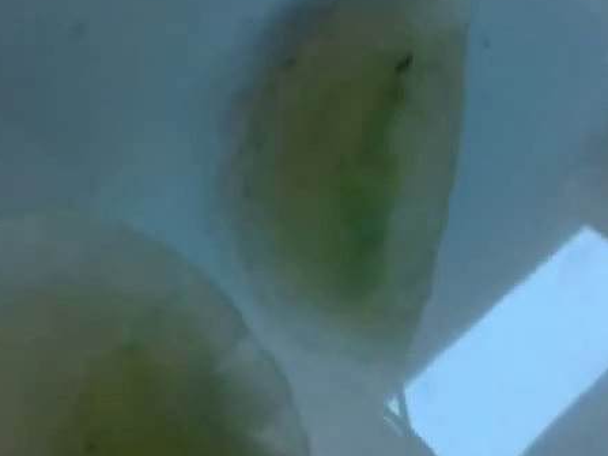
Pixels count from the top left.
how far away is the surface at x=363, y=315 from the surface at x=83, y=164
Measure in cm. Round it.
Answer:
4
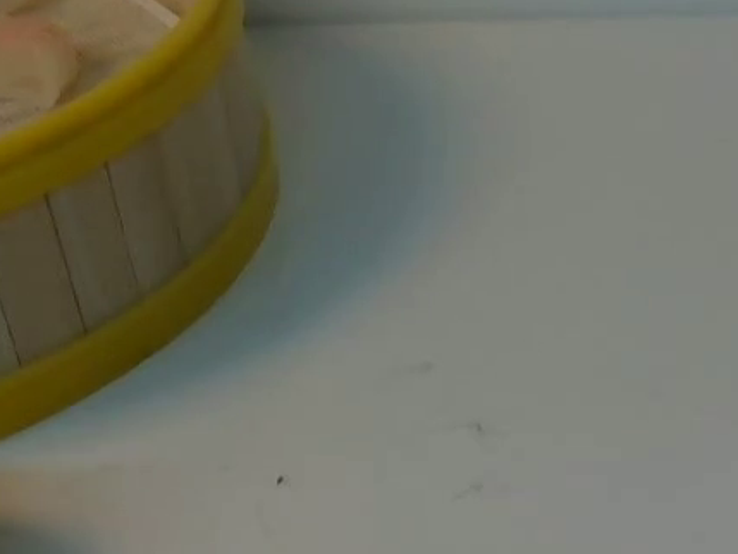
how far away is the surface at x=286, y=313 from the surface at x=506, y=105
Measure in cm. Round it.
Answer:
13
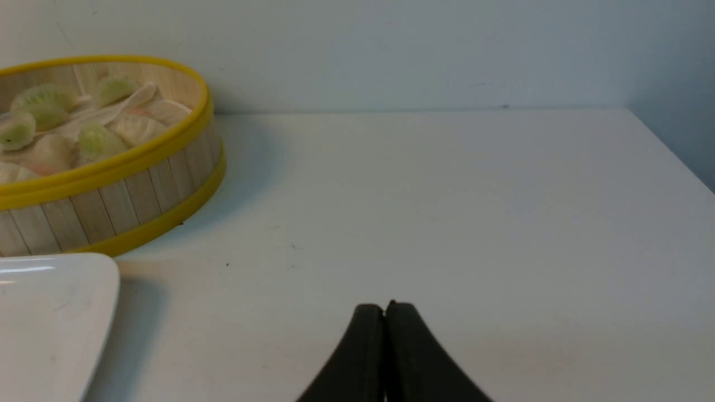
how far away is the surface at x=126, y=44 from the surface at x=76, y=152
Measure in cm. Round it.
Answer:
15
